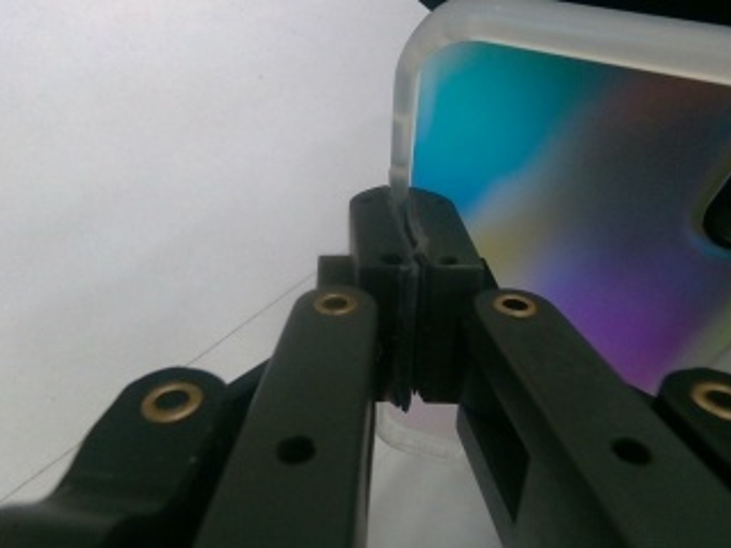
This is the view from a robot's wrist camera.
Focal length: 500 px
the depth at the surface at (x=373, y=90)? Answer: About 38.8 cm.
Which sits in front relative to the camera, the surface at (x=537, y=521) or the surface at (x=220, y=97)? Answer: The nearer one is the surface at (x=537, y=521).
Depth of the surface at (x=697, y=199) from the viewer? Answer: 11.4 cm or so.
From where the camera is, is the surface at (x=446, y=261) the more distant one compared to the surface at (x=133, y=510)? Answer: yep
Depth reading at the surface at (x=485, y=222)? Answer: 12.6 cm, roughly.
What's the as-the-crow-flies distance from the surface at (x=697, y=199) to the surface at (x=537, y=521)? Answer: Best guess: 9.0 cm.
